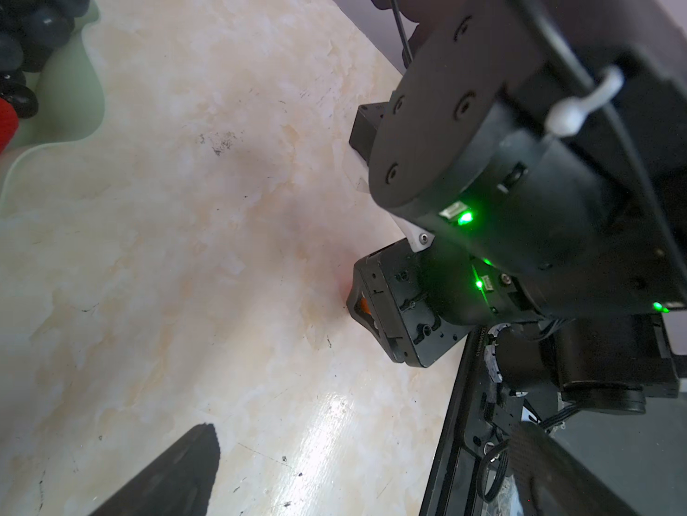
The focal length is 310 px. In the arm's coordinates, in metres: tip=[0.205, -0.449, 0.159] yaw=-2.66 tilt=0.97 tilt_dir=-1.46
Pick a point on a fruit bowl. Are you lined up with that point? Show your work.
Fruit bowl: pixel (67, 87)
Spot straight below the gripper: (256, 426)
Error right in the image ≈ -0.130 m
Error up in the image ≈ 0.156 m
Image right, in the arm's axes = (cos(yaw), sin(yaw)) = (cos(-2.66), sin(-2.66)) = (-0.886, -0.463)
Image up, in the arm's axes = (-sin(yaw), cos(yaw)) = (0.463, -0.886)
Move = error right × image right + error up × image up = -0.130 × (-0.886, -0.463) + 0.156 × (0.463, -0.886) = (0.187, -0.078) m
New position = tip + move = (0.205, -0.449) + (0.187, -0.078) = (0.392, -0.527) m
Distance to move = √(0.187² + (-0.078)²) = 0.203 m
Lined up (within 0.02 m)? 0.203 ≥ 0.02, so no
